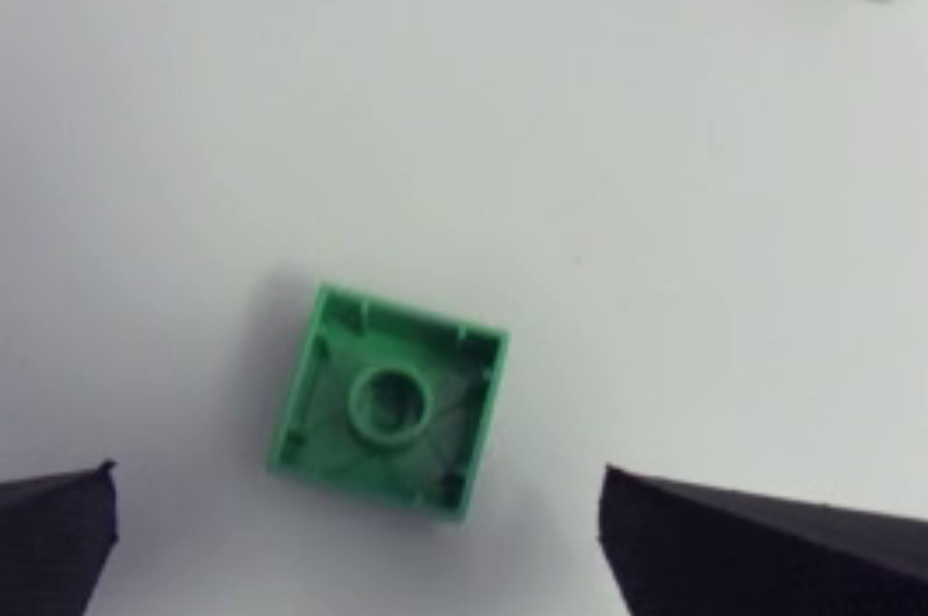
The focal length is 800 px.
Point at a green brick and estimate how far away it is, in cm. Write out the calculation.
Location: (393, 379)
Edges: (364, 496), (413, 310)
Apparent span = √((413 - 364)² + (496 - 310)²) = 192 px
Actual span ≈ 3.2 cm
Depth = focal length × actual span / apparent span = 800 × 3.2 / 192 = 13.3 cm
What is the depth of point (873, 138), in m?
0.164
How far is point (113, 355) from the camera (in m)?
0.148
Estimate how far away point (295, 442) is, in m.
0.128
